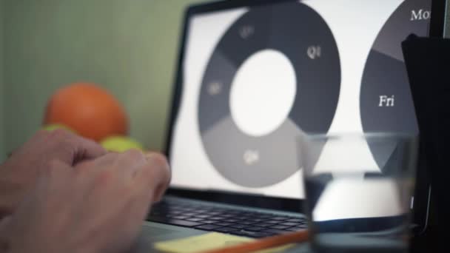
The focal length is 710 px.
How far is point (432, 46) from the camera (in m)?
0.545
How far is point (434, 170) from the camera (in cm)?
54.8
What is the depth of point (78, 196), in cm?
51.5
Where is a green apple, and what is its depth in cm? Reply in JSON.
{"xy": [121, 143], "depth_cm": 83.7}
